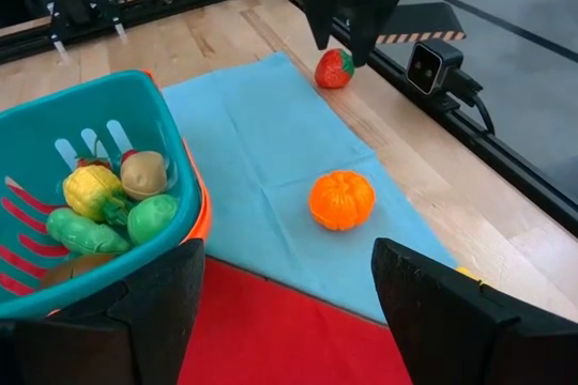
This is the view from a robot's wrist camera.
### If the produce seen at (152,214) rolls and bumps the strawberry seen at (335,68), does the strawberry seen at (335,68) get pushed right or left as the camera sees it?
right

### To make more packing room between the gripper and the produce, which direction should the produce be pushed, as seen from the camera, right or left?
left

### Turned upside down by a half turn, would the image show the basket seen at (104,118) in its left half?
no

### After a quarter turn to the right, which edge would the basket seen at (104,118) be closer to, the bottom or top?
top

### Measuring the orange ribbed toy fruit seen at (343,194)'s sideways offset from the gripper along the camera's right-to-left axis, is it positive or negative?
negative

